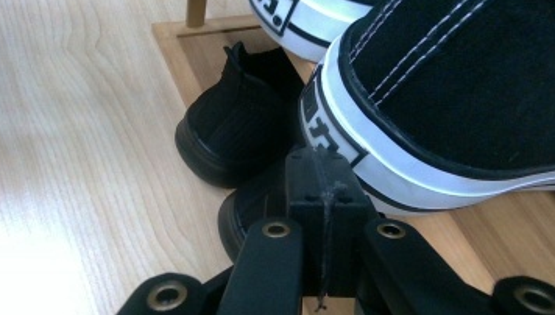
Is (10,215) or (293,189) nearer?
(293,189)

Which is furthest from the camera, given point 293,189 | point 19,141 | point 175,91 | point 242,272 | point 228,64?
point 175,91

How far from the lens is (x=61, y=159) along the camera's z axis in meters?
0.28

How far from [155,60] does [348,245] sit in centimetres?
33.7

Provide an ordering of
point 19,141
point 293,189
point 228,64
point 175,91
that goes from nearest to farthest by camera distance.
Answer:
point 293,189, point 228,64, point 19,141, point 175,91

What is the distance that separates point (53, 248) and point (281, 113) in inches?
7.71

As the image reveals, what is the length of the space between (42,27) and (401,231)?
0.40 metres

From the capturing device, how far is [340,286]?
3.37 inches

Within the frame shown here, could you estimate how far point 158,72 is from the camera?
0.35 metres

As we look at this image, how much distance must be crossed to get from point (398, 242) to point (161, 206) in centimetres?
25.0

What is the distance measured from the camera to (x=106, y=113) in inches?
12.39

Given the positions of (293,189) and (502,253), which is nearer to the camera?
(293,189)

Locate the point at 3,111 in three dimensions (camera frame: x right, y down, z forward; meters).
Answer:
(-0.233, -0.039, 0.288)

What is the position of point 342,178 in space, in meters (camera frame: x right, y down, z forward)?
(0.019, 0.006, 0.098)

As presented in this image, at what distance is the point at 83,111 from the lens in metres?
0.31

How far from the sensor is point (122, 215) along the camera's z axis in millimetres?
275

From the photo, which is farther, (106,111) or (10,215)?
(106,111)

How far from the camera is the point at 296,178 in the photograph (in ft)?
0.32

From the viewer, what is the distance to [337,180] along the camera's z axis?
0.318 feet

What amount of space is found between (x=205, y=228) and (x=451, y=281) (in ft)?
0.82

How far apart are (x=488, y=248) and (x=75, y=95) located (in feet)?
1.43

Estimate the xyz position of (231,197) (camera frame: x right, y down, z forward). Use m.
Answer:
(-0.036, 0.031, 0.268)

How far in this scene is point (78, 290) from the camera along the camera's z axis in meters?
0.24
